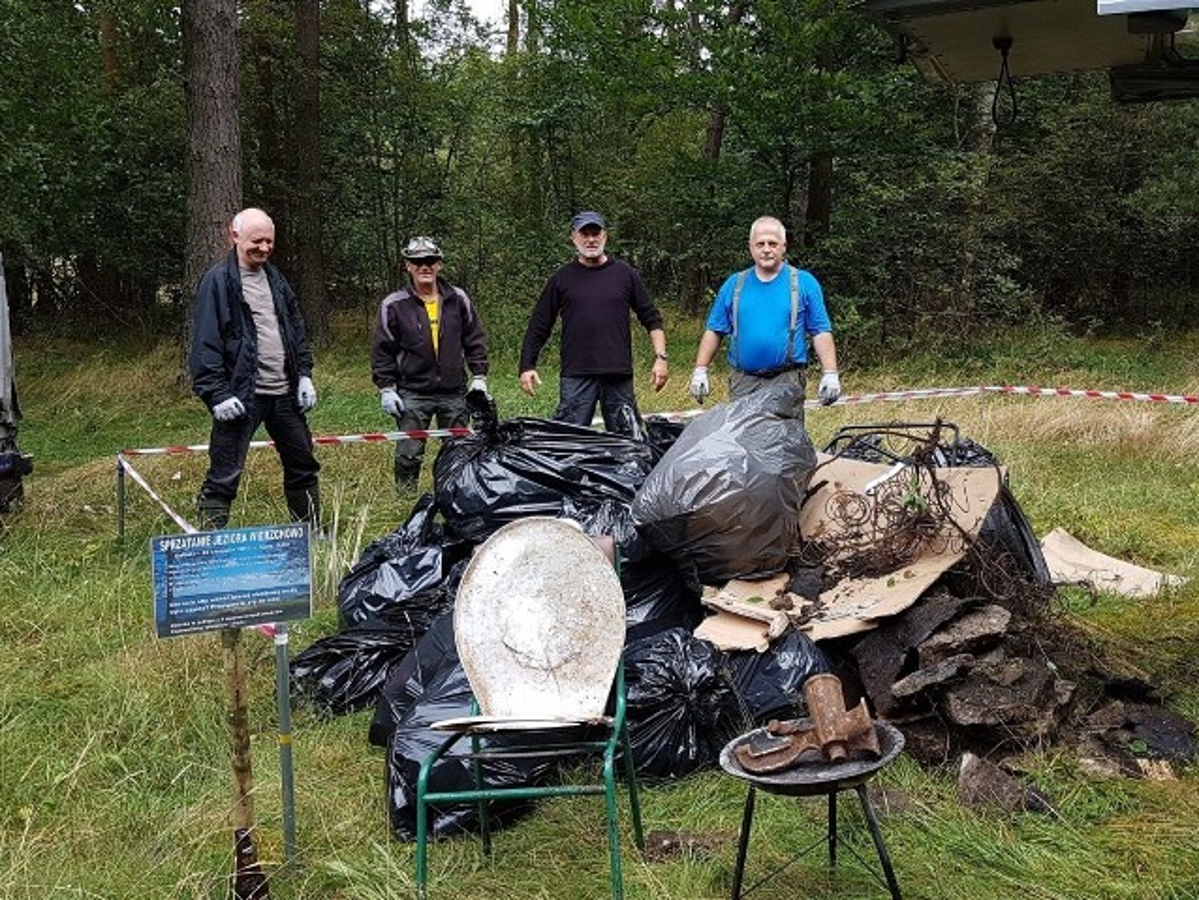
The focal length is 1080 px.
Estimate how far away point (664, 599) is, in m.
3.818
